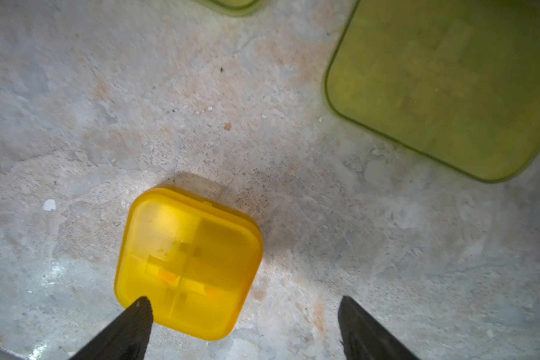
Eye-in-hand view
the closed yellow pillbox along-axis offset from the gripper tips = 0.016 meters
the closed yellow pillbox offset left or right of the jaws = Left 0.028 meters
